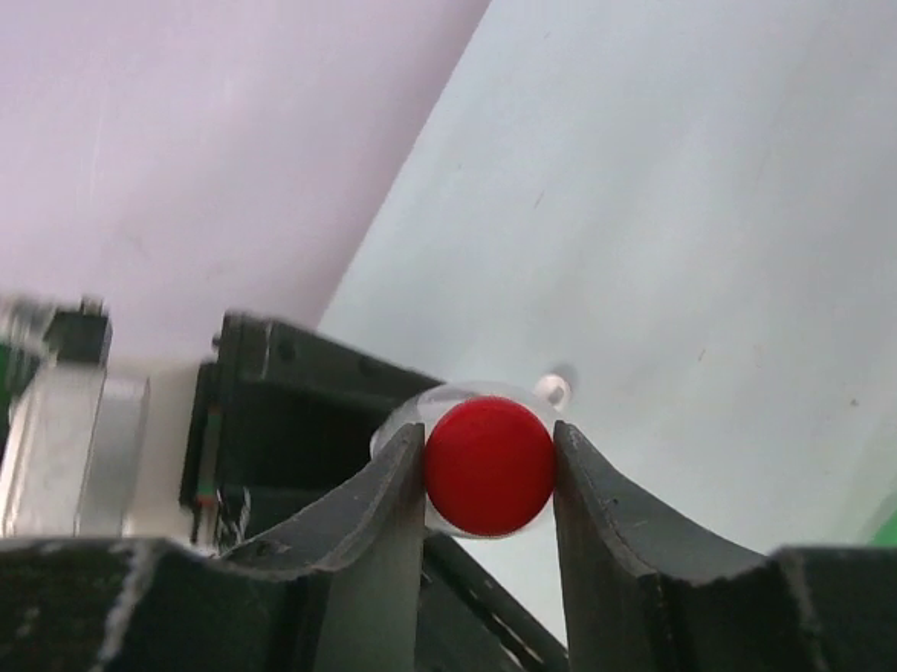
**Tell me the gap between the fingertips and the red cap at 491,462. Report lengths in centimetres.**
roughly 1.5 centimetres

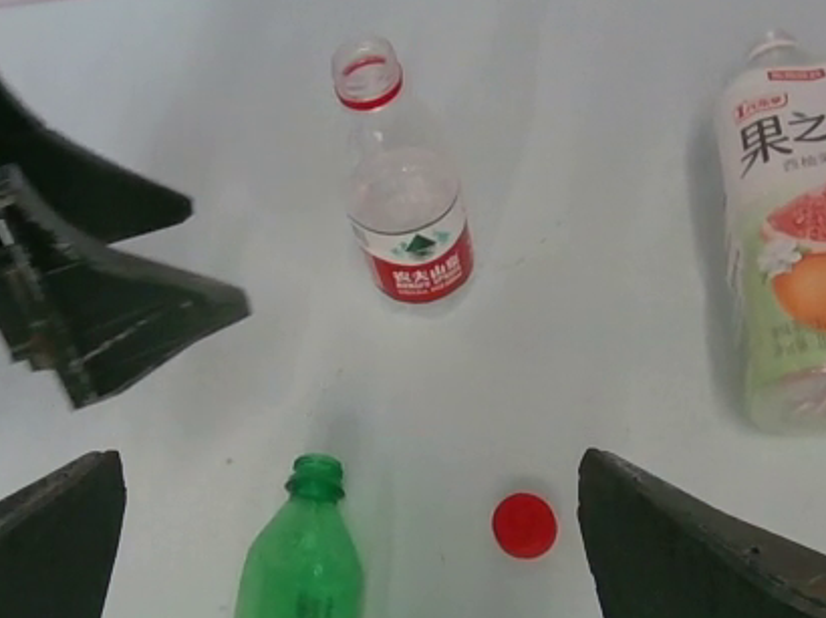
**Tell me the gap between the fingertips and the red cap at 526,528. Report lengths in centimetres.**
roughly 26.9 centimetres

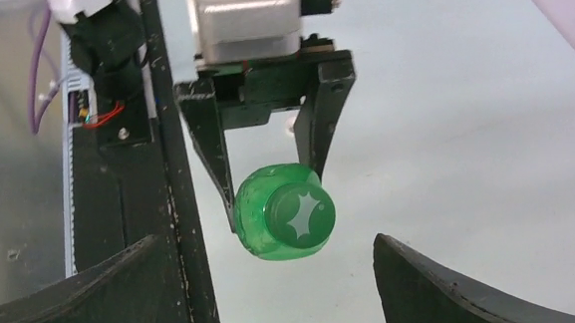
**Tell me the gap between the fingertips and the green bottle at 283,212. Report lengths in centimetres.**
roughly 2.3 centimetres

